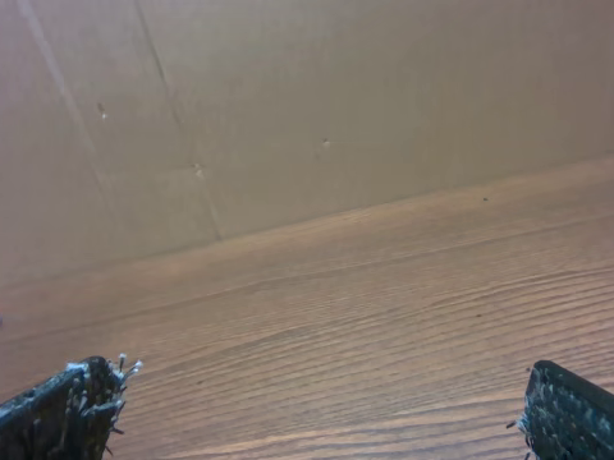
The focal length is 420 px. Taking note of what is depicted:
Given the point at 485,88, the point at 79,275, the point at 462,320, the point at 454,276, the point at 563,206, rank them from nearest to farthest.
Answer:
the point at 462,320
the point at 454,276
the point at 563,206
the point at 485,88
the point at 79,275

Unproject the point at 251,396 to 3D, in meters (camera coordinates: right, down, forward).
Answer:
(-0.045, 0.138, 0.345)

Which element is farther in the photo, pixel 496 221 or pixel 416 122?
pixel 416 122

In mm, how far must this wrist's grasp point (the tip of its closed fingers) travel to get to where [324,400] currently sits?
247

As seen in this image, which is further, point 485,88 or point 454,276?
point 485,88

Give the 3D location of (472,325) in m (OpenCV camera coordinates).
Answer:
(0.142, 0.082, 0.348)

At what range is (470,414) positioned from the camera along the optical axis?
0.276 m

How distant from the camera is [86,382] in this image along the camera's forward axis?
8.4 centimetres

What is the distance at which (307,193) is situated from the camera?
2.039ft

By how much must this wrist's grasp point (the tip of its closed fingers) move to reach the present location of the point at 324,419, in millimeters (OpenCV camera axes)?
(9, 106, 211)

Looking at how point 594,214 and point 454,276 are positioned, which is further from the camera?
point 594,214

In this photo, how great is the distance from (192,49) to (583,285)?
0.521 m

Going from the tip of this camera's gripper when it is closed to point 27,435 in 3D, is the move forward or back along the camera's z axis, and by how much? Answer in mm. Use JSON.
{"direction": "back", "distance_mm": 26}

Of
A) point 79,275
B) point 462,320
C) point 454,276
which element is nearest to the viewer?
point 462,320

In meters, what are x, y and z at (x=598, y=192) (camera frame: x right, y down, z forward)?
(0.355, -0.046, 0.485)

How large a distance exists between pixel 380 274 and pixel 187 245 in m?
0.342

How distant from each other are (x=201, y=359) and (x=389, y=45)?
440 millimetres

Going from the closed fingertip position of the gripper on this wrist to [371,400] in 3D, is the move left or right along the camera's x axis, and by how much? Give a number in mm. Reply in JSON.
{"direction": "right", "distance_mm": 44}

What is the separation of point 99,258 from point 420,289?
519 mm

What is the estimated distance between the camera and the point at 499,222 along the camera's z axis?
18.99 inches

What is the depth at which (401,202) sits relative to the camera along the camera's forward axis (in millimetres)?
602

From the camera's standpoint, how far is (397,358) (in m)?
0.338

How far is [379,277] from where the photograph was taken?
1.471 feet

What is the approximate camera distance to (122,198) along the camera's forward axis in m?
0.634

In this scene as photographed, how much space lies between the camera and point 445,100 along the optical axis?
559 millimetres

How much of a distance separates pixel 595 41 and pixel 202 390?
2.063 ft

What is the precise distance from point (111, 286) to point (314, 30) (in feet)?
1.473
